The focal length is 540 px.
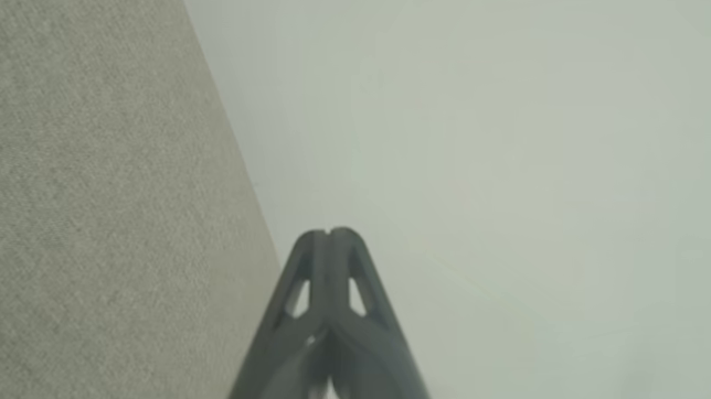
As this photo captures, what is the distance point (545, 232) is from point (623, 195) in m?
0.106

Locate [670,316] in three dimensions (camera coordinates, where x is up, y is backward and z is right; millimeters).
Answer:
(-176, -814, 473)

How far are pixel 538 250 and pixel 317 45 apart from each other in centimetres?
41.0

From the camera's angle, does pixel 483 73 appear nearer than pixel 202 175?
No

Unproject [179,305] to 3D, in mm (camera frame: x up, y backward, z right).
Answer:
(-57, -293, -96)

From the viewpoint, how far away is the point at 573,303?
2.645 ft

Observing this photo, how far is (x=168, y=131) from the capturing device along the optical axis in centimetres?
31.8

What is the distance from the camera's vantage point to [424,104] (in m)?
0.628

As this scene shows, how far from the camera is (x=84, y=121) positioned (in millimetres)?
238

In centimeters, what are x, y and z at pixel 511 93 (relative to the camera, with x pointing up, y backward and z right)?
(12.3, -62.0, 17.6)

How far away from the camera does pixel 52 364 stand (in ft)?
0.648

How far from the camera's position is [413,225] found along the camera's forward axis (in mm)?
730

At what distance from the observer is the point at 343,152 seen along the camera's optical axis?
0.666m

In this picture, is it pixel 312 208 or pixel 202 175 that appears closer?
pixel 202 175

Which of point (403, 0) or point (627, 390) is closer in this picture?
point (403, 0)

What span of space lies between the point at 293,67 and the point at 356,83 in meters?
0.072

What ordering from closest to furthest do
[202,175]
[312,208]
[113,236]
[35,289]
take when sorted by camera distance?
[35,289], [113,236], [202,175], [312,208]

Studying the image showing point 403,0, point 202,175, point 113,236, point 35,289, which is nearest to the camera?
point 35,289

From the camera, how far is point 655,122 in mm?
636

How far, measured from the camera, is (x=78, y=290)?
21.7cm

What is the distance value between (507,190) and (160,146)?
1.627ft

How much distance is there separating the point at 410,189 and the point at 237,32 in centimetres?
28.0

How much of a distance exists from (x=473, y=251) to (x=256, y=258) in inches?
16.03
